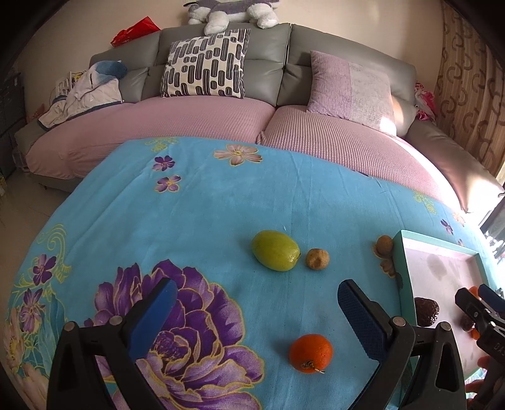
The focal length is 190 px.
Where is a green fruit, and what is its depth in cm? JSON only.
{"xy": [275, 254], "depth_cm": 18.0}
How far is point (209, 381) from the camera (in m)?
0.113
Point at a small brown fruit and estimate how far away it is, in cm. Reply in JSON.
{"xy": [317, 259], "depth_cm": 19.0}
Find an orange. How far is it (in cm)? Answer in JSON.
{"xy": [311, 352], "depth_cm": 11.7}
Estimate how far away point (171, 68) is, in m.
0.581
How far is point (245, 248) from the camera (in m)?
0.208
